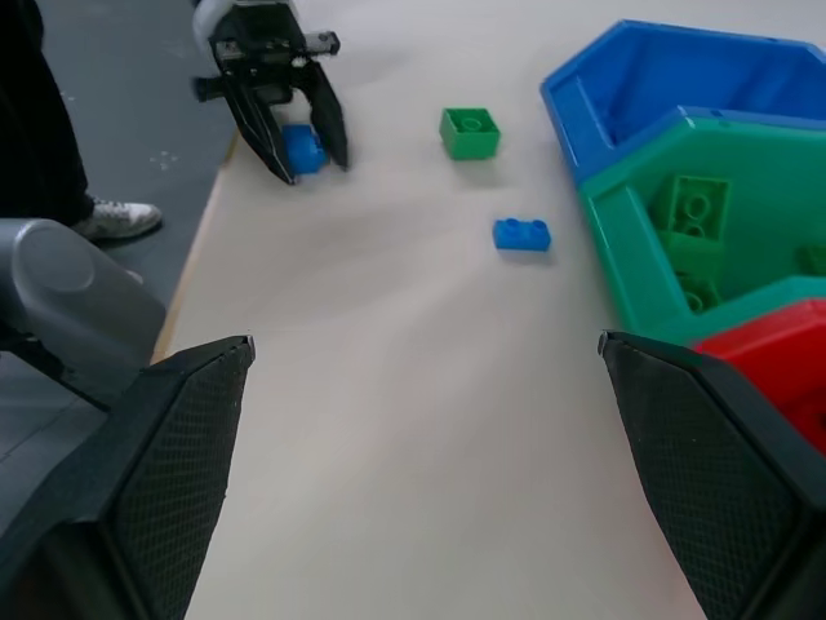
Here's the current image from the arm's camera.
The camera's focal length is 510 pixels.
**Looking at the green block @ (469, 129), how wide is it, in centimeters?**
3.9 centimeters.

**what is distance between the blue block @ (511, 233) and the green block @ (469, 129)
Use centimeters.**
9.1 centimeters.

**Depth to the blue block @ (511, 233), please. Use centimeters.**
29.0 centimeters.

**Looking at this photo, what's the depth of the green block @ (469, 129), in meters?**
0.337 meters.

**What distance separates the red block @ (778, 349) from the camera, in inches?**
7.5 inches.

